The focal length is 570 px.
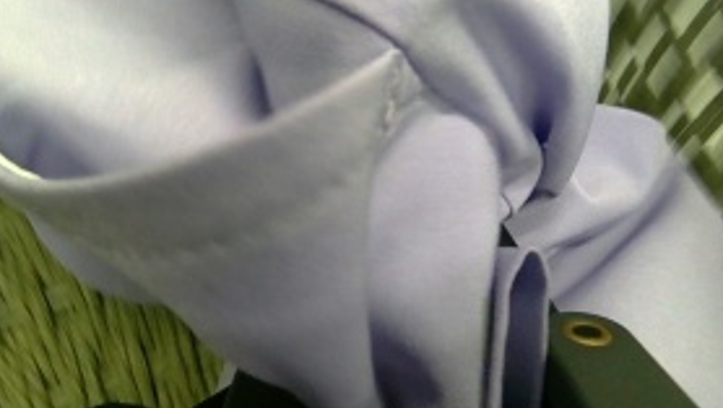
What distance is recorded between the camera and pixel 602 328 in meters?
0.07

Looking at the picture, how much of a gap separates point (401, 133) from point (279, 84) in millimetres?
17

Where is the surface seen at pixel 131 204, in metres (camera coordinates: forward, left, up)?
(0.060, 0.025, 0.000)

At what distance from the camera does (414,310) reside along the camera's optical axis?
0.209 feet

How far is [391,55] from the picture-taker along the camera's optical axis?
0.231ft

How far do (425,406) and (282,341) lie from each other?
0.02 m

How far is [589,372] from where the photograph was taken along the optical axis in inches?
2.61

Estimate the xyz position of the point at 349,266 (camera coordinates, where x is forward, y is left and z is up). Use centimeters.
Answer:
(6.3, 0.1, -0.7)

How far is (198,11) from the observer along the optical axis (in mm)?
76

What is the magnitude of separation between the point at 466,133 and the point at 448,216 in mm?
13

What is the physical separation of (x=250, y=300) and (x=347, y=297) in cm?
1.1

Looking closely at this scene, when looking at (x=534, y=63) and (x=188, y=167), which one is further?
(x=534, y=63)

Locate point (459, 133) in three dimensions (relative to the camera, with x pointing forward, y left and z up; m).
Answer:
(0.075, -0.013, 0.009)

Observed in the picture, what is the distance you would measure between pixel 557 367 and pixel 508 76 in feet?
0.13

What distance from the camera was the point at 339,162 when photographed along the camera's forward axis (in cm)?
6.4

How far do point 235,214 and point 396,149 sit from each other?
22mm

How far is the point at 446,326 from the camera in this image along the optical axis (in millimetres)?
65

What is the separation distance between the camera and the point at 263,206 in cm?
6.1

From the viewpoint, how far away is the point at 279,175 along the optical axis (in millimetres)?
61
